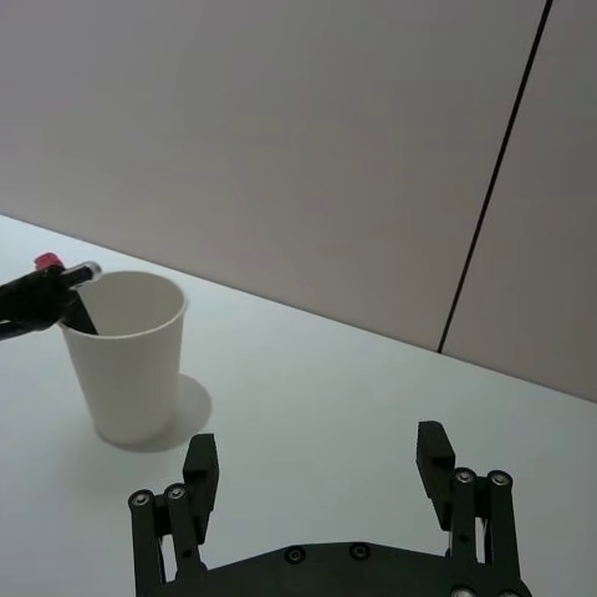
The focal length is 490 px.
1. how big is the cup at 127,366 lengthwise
Approximately 5.1 inches.
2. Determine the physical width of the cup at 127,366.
I'd estimate 3.0 inches.
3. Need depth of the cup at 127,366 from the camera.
It's about 12.6 inches away.
